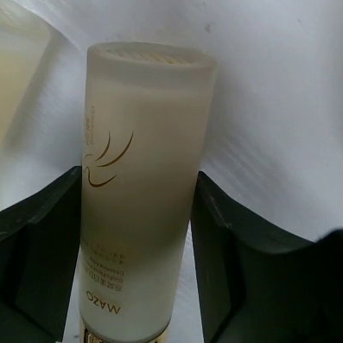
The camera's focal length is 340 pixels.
gap fingertips the frosted white bottle at (x=143, y=135)	4.6 centimetres
